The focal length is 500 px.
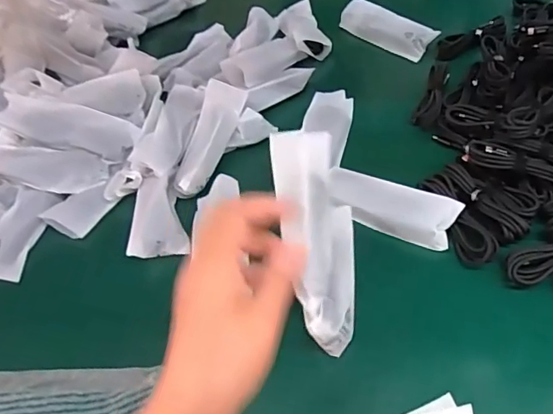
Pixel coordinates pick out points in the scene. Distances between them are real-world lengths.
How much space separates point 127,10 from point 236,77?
0.991 ft

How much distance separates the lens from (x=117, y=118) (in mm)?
640

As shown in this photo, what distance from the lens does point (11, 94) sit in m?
0.639

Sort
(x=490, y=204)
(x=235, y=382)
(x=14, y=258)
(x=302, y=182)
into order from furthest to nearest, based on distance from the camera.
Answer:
1. (x=14, y=258)
2. (x=490, y=204)
3. (x=302, y=182)
4. (x=235, y=382)

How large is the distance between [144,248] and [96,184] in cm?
11.6

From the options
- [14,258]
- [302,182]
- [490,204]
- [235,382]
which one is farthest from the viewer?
[14,258]

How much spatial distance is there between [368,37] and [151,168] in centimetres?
37.5

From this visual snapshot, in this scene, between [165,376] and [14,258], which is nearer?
[165,376]

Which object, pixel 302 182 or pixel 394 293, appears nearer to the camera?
pixel 302 182

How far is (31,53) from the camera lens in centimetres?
70.1

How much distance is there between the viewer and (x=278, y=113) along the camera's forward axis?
678 mm

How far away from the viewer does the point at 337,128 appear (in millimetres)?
616

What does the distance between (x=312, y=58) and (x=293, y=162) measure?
1.199ft

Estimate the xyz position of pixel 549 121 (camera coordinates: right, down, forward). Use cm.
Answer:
(30.2, -9.5, 50.6)

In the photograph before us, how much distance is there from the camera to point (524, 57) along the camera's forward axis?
1.940 feet

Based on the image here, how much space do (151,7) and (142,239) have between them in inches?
18.71

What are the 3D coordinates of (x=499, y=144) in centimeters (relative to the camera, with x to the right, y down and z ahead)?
(23.4, -6.5, 48.9)

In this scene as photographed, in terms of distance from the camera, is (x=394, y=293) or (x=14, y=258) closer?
(x=394, y=293)

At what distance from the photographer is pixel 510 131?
0.477 metres

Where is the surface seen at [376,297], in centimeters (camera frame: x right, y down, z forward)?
(10.4, 9.3, 50.6)

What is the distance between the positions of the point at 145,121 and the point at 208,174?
0.112 m

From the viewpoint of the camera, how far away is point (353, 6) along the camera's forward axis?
0.744 meters

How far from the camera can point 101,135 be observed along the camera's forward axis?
2.087 feet
